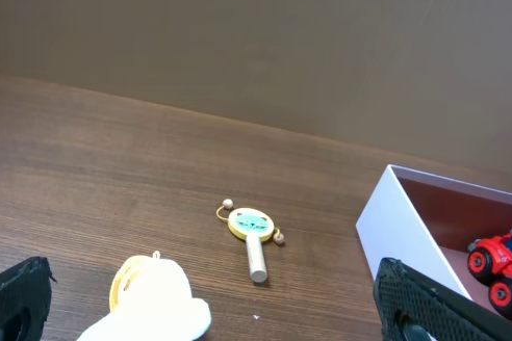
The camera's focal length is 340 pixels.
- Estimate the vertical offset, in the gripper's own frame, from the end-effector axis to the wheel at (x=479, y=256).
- 18.8 cm down
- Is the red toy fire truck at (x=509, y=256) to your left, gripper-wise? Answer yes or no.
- no
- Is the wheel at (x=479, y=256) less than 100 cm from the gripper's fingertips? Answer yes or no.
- yes
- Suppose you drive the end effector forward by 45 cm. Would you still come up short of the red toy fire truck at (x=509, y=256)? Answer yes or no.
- no
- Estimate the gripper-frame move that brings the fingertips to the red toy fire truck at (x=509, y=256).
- 29.4 cm to the right, 16.6 cm down and 18.6 cm forward
